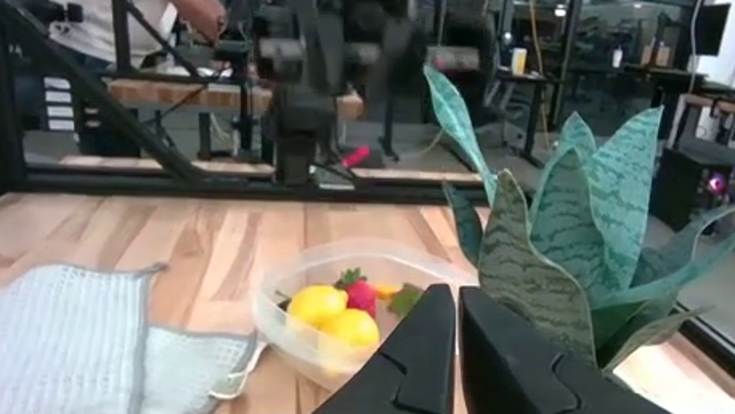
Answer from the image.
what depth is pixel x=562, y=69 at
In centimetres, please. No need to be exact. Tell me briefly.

Estimated at 411 cm.

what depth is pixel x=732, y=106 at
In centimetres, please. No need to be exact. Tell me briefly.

Estimated at 307 cm.

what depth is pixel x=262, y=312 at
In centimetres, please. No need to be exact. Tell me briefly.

Estimated at 39 cm.

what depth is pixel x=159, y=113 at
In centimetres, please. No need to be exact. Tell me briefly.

Estimated at 165 cm.

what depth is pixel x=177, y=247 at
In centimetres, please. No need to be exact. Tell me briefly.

Estimated at 59 cm.

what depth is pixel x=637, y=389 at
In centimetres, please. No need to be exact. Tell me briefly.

Estimated at 39 cm.

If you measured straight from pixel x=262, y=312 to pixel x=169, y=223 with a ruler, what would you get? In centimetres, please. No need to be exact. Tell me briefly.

~31 cm

